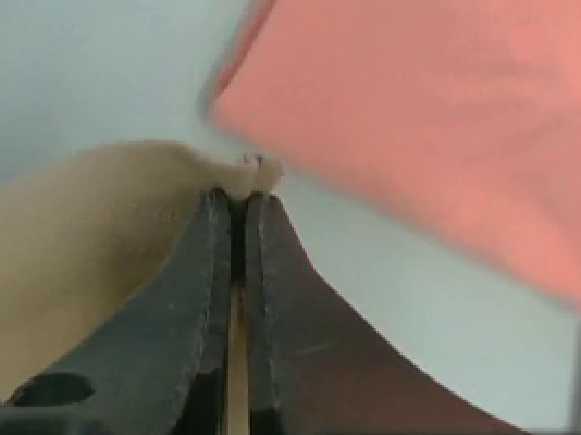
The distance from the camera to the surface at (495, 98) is 41.8 centimeters.
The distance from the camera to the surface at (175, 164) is 17.3 centimeters.
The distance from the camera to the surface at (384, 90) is 39.9 centimeters.
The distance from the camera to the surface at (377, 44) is 40.3 centimeters.
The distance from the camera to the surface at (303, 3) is 40.0 centimeters.
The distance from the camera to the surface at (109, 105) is 37.8 centimeters.
